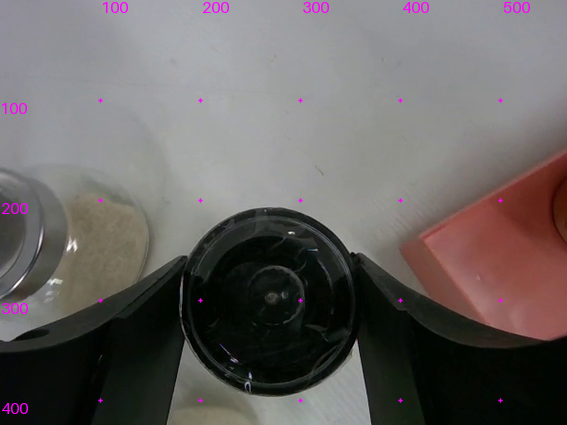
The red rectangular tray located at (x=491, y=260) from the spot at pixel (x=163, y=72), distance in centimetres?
28.3 cm
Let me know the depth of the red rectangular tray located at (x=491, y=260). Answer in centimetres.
24.7 cm
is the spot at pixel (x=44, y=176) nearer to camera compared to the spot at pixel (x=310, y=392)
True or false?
false
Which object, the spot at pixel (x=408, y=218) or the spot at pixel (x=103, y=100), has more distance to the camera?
the spot at pixel (x=103, y=100)
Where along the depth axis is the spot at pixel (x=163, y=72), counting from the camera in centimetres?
30.2 cm
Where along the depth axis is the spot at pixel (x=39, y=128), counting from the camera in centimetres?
30.7 cm
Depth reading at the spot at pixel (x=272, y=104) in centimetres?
28.6 cm
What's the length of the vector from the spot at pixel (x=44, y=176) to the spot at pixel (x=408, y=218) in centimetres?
28.4 cm
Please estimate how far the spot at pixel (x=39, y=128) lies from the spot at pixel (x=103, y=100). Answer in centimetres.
5.9 cm
